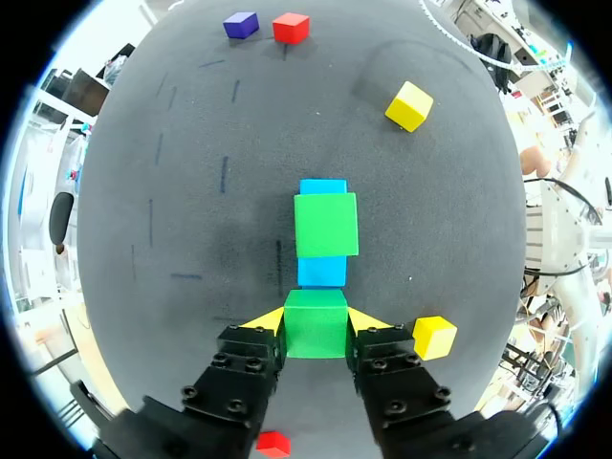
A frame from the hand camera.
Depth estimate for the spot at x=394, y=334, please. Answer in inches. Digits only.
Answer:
2.9
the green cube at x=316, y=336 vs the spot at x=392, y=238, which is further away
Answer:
spot at x=392, y=238
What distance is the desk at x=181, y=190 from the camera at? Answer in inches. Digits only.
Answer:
5.8
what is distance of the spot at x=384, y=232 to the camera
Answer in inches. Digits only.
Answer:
6.2
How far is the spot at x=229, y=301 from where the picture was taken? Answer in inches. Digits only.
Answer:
6.0
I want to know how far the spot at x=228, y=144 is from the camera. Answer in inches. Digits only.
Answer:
5.9
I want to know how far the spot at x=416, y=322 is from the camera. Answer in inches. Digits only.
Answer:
6.2
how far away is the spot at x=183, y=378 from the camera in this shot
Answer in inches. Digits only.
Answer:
5.8
